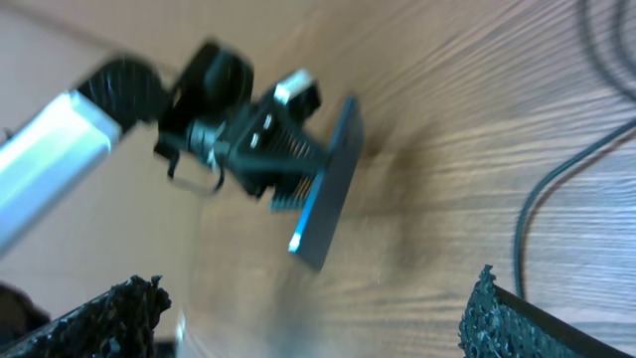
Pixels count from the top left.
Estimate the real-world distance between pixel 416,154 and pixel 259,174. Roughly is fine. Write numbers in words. eighteen centimetres
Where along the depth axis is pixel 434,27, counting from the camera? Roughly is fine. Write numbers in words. forty centimetres
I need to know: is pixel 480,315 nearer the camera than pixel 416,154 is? yes
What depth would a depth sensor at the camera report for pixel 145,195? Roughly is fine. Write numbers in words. ninety-one centimetres
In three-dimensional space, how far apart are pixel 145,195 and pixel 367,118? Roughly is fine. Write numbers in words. seventy-three centimetres
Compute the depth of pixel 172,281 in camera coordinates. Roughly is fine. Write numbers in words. ninety-two centimetres
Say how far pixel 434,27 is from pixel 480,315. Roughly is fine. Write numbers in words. forty centimetres
